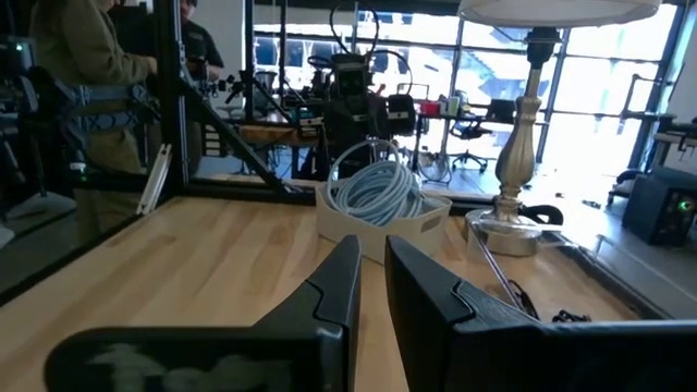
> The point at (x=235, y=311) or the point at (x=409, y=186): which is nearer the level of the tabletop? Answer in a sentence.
Of the point at (x=235, y=311) and the point at (x=409, y=186), the point at (x=235, y=311) is lower.
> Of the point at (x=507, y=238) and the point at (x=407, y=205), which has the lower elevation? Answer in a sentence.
Of the point at (x=507, y=238) and the point at (x=407, y=205), the point at (x=507, y=238) is lower.
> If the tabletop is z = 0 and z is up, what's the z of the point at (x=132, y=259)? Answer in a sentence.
Measured up from the tabletop, the point at (x=132, y=259) is at 0.0 centimeters.
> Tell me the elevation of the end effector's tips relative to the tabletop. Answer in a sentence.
The fingertips are 20.0 centimeters off the tabletop.
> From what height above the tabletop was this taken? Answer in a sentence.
The lens's height over the tabletop is 25.0 centimeters.
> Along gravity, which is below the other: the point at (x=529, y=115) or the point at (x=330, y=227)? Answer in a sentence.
The one that's lower is the point at (x=330, y=227).
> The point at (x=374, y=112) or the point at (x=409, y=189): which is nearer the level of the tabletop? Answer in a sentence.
The one that's lower is the point at (x=409, y=189).
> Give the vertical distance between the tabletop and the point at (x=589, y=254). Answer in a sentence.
Relative to the tabletop, the height of the point at (x=589, y=254) is 1.7 centimeters.
